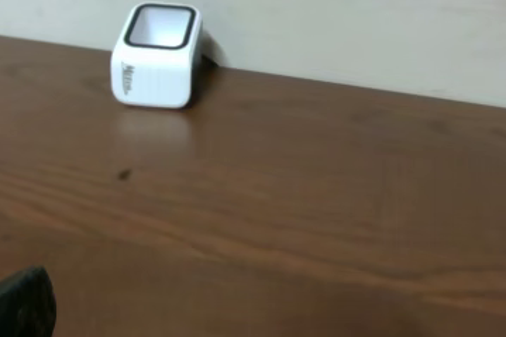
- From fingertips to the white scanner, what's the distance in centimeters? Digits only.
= 42.5
